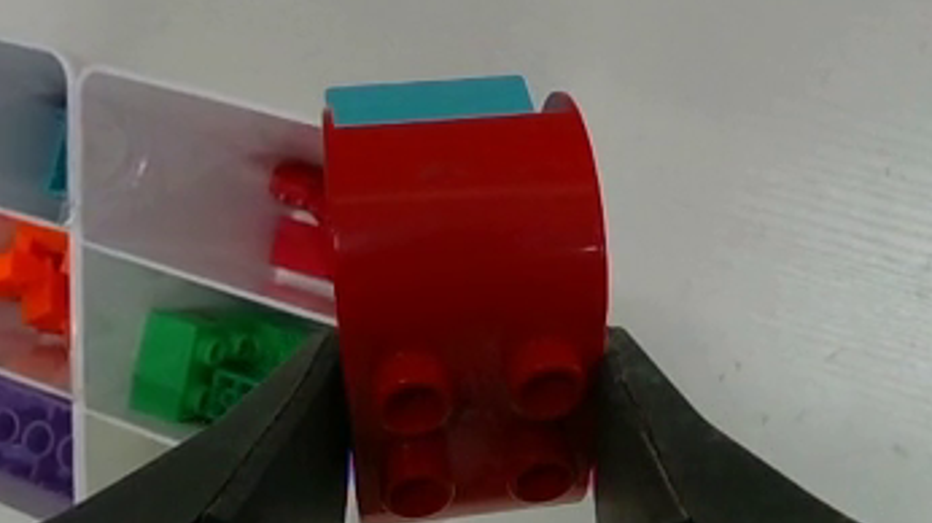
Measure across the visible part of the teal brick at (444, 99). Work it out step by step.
Physical size: about 2.7 cm
Endpoints: (327, 107), (528, 94)
Size in the image = sqrt((528 - 327)^2 + (107 - 94)^2) = 201 px
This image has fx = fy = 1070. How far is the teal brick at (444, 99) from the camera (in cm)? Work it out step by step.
Distance = focal length * physical size / size in the image = 1070 * 2.7 / 201 = 14.4 cm
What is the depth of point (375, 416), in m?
0.133
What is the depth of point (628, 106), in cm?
37.8
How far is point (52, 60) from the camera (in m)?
0.302
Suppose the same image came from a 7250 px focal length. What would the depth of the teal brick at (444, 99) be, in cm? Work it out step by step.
Distance = focal length * physical size / size in the image = 7250 * 2.7 / 201 = 97.4 cm
